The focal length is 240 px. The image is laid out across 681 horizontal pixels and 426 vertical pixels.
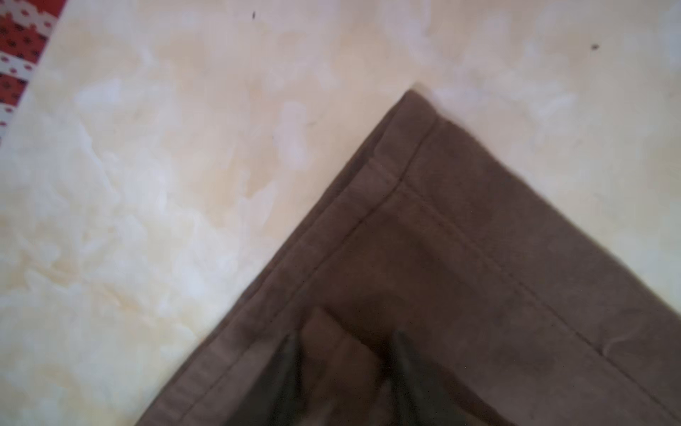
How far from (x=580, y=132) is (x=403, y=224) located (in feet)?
0.227

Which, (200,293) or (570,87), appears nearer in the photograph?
(570,87)

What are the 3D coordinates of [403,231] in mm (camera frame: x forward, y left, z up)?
(89, -22, -7)

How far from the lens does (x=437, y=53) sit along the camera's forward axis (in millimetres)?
88

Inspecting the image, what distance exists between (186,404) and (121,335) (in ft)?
0.142

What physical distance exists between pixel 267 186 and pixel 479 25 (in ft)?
0.316

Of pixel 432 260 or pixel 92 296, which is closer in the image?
pixel 432 260

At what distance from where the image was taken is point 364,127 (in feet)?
0.303

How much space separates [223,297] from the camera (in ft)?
0.342

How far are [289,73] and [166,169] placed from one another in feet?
0.214

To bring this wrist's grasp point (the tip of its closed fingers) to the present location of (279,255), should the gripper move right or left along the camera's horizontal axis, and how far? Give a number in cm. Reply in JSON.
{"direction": "left", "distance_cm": 2.7}

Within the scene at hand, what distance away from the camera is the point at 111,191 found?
0.106 metres

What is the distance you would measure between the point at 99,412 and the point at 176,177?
0.116 meters

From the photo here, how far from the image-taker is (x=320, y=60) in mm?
92

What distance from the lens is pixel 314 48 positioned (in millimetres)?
92

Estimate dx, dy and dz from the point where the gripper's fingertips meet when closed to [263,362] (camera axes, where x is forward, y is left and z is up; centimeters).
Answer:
(0.3, 3.3, -0.8)

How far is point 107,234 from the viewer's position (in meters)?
0.108

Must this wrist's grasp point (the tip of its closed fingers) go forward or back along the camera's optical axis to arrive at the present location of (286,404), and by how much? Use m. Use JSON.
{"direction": "back", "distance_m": 0.021}

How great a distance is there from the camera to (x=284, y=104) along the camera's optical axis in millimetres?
95

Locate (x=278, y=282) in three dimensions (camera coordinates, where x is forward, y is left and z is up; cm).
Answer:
(9.6, 2.6, -2.7)

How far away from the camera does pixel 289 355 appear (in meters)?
0.080

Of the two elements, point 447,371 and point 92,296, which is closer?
point 447,371

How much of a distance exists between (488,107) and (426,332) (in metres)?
0.081

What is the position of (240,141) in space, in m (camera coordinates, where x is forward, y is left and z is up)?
(0.098, 0.042, 0.026)

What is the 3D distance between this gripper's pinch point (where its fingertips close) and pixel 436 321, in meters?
0.037
